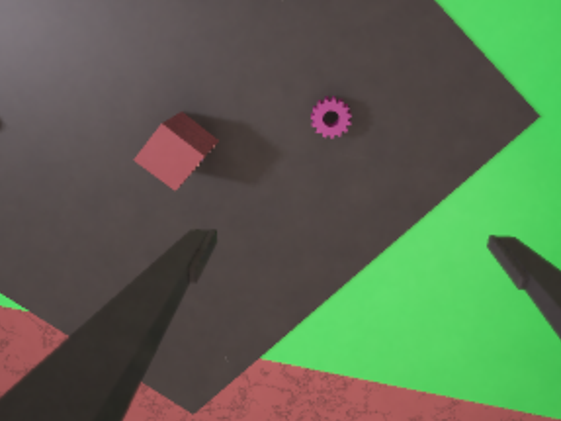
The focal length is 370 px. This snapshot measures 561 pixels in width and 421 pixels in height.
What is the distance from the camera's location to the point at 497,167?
9.17 inches

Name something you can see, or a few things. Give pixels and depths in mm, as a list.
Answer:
- block (176, 149): 224 mm
- gear (337, 124): 223 mm

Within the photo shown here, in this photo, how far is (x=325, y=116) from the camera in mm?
231

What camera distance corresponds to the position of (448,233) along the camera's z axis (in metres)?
0.262

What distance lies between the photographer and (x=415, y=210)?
255mm

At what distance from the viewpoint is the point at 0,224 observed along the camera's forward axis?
305 mm

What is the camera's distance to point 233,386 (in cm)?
178.7
